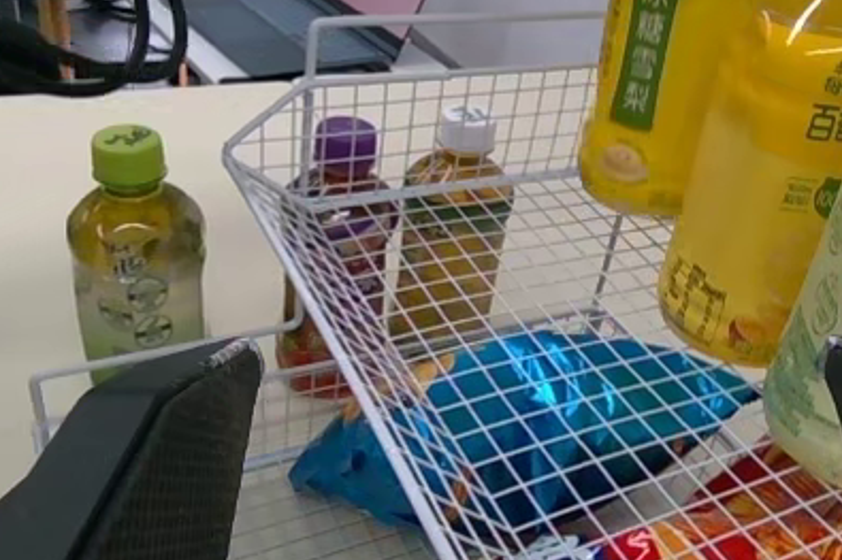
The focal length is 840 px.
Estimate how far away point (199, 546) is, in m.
0.08
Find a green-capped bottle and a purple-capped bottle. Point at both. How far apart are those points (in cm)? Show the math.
Green-capped bottle: at (135, 231), depth ≈ 38.7 cm
Purple-capped bottle: at (359, 231), depth ≈ 40.7 cm
Gap in the image plane ≈ 10.2 cm
Depth gap = 40.7 - 38.7 = 2.0 cm
Total distance = √(gap in the image plane² + depth gap²) = √(10.2² + 2.0²) = 10.4 cm
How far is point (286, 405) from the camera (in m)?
0.47
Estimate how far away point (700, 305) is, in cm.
30.8
